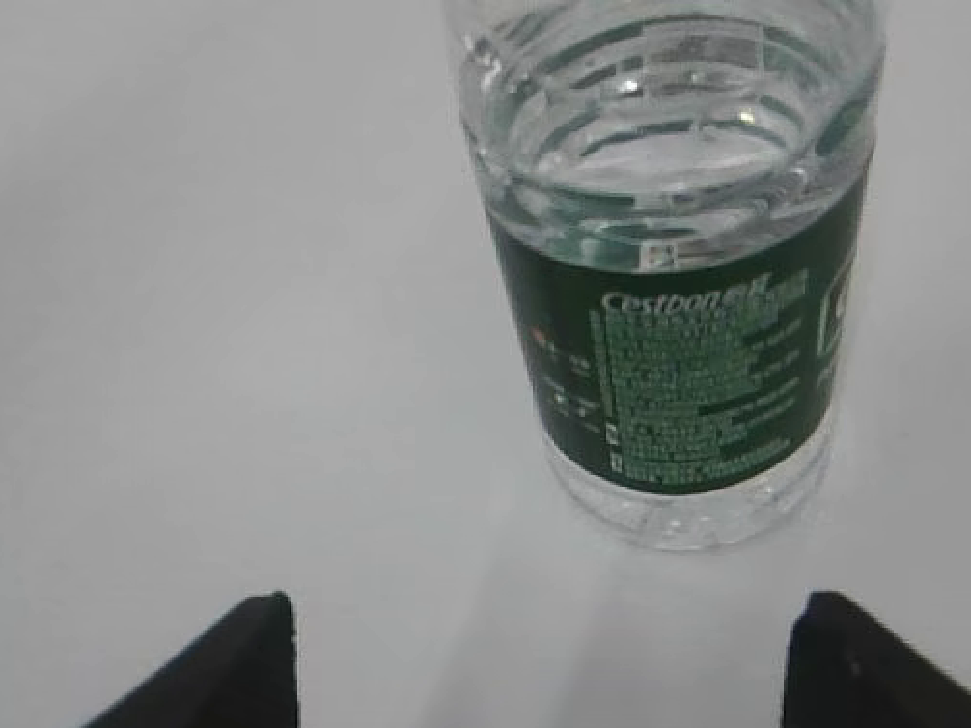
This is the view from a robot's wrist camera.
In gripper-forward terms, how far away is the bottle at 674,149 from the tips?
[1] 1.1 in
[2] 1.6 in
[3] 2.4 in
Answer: [1] 1.1 in
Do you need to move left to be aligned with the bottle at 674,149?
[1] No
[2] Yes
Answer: [1] No
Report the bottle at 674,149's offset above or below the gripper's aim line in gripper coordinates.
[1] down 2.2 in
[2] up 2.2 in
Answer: [2] up 2.2 in
